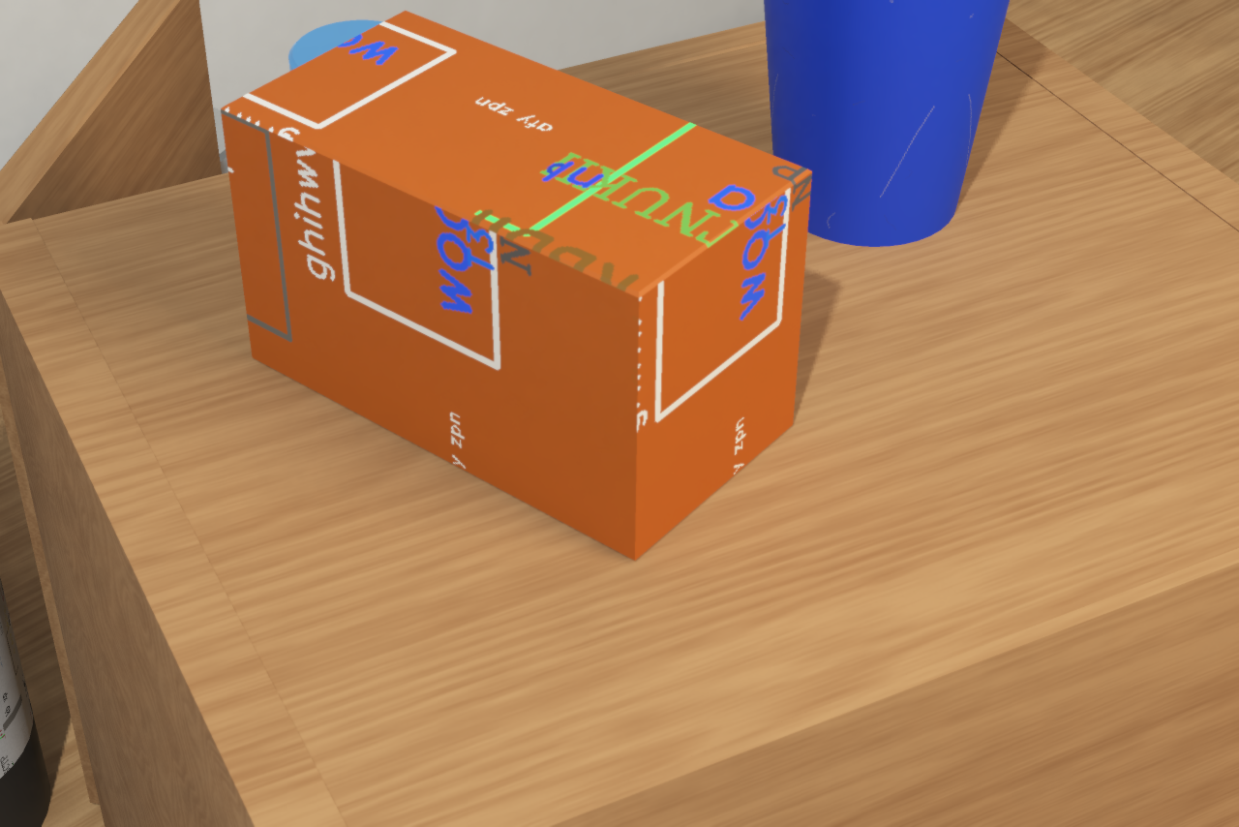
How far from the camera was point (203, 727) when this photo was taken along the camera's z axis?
44.8 cm

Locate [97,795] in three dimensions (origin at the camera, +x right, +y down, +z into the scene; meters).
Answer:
(-0.192, 0.140, 0.754)

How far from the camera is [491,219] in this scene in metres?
0.46

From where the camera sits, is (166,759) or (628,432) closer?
(628,432)

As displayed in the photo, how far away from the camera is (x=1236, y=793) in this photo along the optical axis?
21.74 inches

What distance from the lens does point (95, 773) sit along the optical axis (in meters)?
0.73

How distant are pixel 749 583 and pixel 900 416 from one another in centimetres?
7.6

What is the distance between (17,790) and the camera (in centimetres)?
73.0

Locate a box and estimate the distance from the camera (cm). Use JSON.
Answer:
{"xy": [522, 272], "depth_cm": 45.9}

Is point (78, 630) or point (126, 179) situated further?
point (126, 179)

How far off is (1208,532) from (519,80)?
201 mm

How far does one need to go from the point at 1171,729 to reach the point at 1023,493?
0.237 feet

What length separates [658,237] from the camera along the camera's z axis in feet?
1.49

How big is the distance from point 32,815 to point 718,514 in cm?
36.1

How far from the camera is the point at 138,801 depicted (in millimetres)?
617

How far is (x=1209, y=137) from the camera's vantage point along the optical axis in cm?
114.9

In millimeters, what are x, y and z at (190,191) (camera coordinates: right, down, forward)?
(-128, -66, 613)

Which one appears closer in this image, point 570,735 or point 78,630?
point 570,735
